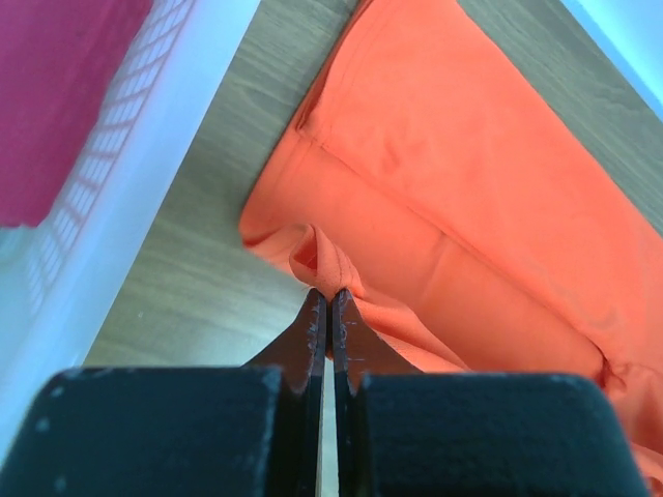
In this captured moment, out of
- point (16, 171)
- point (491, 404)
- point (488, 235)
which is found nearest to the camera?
point (491, 404)

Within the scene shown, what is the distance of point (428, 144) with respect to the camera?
10.56 inches

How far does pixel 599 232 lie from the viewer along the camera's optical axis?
0.355 meters

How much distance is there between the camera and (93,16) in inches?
5.99

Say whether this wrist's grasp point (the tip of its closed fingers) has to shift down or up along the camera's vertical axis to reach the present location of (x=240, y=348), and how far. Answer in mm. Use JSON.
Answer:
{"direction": "down", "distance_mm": 41}

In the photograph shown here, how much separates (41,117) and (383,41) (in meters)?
0.186

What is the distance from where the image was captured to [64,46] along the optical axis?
0.151m

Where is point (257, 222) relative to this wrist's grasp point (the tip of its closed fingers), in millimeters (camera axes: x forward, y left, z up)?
(75, 40, 30)

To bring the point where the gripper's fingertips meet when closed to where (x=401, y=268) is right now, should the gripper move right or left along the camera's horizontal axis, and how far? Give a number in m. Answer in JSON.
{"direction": "right", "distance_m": 0.047}

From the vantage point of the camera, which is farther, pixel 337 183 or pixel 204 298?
pixel 337 183

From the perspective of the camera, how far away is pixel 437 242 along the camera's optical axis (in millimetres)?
278

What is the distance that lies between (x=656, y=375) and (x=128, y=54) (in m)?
0.528

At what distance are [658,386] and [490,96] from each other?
0.360m

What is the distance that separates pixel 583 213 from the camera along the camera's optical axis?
0.344 m

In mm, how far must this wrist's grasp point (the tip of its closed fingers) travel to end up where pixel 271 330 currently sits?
97

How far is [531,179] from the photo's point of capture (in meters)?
0.313

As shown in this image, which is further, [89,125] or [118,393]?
[89,125]

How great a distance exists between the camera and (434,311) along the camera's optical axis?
0.288 meters

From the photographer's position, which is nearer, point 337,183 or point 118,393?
point 118,393

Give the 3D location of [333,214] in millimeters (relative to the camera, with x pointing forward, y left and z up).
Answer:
(242, 0, 18)

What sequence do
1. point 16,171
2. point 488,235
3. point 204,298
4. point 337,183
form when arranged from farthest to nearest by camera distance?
1. point 488,235
2. point 337,183
3. point 204,298
4. point 16,171

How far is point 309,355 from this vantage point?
85 mm

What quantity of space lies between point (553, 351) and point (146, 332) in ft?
1.073

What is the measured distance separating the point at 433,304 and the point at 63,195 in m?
0.228

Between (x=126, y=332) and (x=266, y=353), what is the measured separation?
14.6 centimetres

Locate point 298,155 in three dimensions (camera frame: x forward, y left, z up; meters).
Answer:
(0.230, 0.020, 0.051)

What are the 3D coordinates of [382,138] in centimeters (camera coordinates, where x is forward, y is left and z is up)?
(25.3, -3.1, 6.7)
